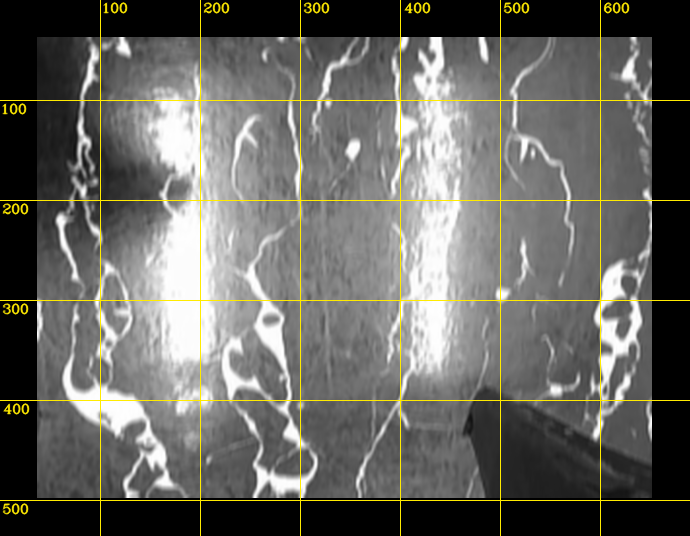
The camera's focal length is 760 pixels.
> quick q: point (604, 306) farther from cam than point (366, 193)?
yes
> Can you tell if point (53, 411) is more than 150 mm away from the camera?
yes
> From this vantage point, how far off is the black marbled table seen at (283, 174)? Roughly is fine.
256 mm
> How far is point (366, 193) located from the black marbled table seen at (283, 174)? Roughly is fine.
33 mm
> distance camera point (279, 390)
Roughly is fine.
279 mm
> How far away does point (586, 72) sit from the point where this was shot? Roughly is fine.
298 mm
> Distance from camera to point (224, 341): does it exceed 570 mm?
no
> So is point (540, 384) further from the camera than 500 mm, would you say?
no
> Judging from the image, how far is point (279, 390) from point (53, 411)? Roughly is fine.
81 mm
